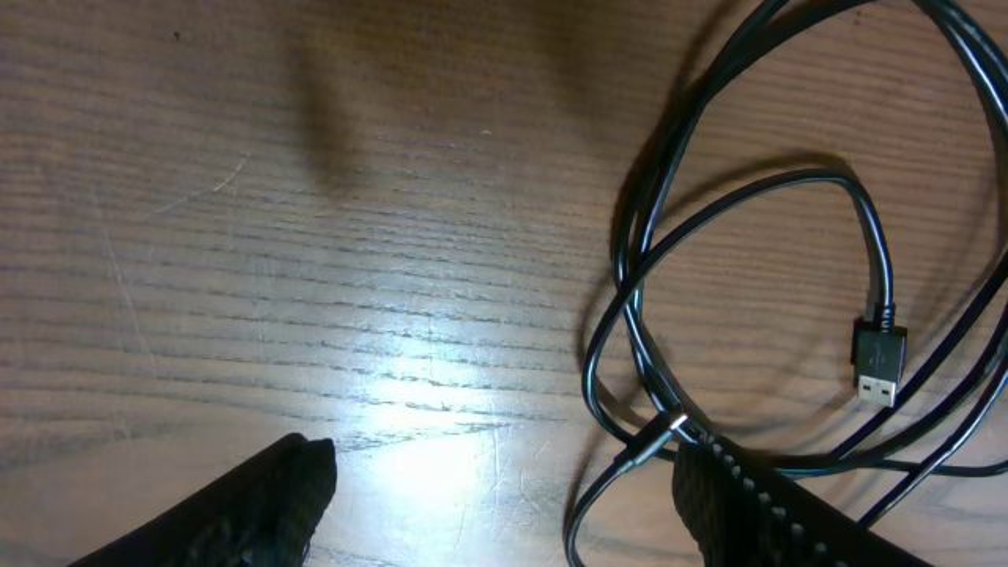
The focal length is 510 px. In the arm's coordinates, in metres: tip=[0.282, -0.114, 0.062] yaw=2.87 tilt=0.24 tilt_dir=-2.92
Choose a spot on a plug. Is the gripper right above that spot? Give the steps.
Plug: pixel (879, 345)
Spot straight below the gripper: (457, 314)
Gap right in the image: about 0.158 m
Gap up in the image: about -0.022 m
Image right, in the arm's axes = (cos(yaw), sin(yaw)) = (cos(2.87), sin(2.87)) = (-0.963, 0.268)
Image up, in the arm's axes = (-sin(yaw), cos(yaw)) = (-0.268, -0.963)
Move = gap right * image right + gap up * image up = 0.158 * (-0.963, 0.268) + (-0.022) * (-0.268, -0.963) = (-0.146, 0.064) m
Goal = tip + move = (0.282, -0.114) + (-0.146, 0.064) = (0.136, -0.050) m
Length of the move = sqrt((-0.146)^2 + 0.064^2) = 0.159 m
Lined up (within 0.02 m)? 0.159 >= 0.02, so no
